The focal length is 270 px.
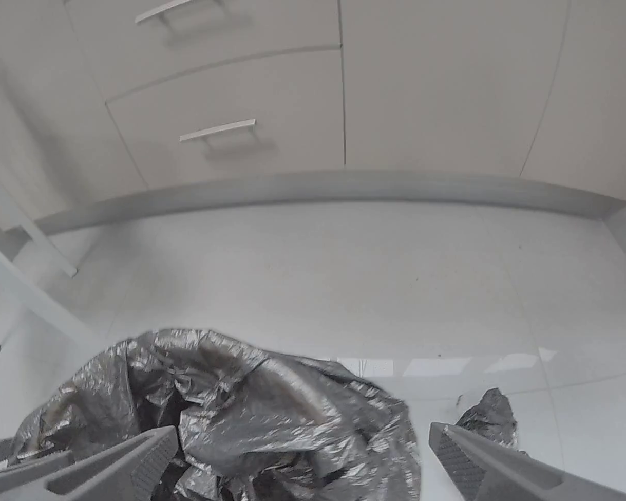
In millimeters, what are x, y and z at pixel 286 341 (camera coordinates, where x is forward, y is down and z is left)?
(404, 143, 41)

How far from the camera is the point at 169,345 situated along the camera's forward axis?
5.49 inches

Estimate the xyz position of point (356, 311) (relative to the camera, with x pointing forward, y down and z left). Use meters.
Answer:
(0.434, 0.100, -0.073)

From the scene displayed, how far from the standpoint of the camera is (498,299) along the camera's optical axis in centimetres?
42.7

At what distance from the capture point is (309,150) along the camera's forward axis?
0.51 meters

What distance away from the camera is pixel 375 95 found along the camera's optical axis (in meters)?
0.42

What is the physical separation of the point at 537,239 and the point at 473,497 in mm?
683

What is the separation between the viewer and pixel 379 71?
1.297ft

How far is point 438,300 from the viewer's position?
43.6 cm

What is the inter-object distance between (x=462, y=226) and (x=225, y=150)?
0.53 metres

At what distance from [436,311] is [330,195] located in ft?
1.19

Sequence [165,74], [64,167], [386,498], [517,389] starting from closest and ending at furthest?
[386,498] → [517,389] → [165,74] → [64,167]

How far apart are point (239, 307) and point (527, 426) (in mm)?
505

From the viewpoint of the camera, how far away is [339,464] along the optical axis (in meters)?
0.10

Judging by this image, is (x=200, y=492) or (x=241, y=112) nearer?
(x=200, y=492)

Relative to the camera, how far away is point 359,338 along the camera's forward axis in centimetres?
40.0

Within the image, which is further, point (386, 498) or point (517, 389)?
point (517, 389)

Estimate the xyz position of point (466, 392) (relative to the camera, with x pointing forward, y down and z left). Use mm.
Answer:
(322, 196, -227)

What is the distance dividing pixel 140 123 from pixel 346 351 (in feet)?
1.90

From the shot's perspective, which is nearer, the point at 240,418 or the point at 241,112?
the point at 240,418

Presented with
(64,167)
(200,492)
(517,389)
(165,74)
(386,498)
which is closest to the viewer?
(386,498)

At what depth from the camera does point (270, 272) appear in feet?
1.68

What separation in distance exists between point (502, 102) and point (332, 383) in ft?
1.78
